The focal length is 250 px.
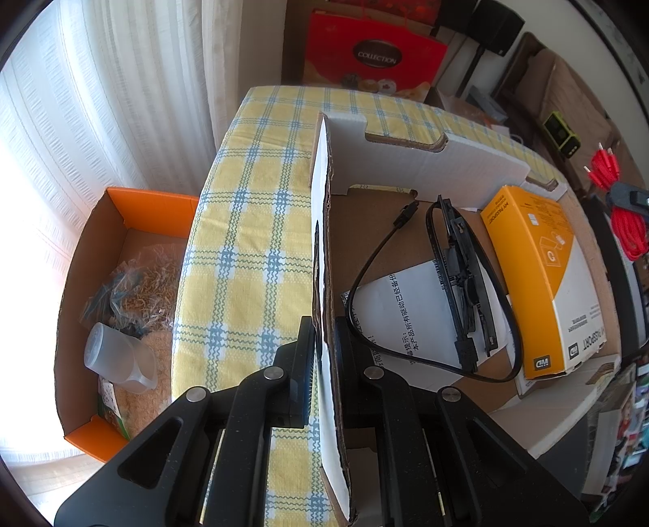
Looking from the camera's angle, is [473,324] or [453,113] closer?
[473,324]

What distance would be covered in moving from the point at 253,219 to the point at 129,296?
20.1 cm

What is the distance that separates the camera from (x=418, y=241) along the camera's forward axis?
16.1 centimetres

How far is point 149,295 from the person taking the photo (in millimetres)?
239

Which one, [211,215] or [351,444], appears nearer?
[351,444]

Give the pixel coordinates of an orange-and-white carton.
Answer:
(544, 280)

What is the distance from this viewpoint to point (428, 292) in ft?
0.45

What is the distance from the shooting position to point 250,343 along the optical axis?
127 millimetres

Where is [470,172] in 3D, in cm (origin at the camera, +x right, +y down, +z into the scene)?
(10.9, -6.4, 15.0)

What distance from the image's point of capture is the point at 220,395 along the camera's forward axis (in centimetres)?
7.1

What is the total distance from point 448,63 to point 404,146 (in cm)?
105.9

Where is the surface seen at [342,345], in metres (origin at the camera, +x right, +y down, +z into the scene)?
(0.008, 0.031, 0.088)

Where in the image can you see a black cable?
[349, 302]

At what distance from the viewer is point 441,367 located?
11.7 centimetres

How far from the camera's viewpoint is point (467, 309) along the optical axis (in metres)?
0.13

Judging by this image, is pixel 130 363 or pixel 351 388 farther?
pixel 130 363

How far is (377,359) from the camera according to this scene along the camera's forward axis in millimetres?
120

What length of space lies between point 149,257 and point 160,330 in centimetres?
9.6

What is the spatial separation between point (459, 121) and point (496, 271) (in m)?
0.23

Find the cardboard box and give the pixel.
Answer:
[325,251]
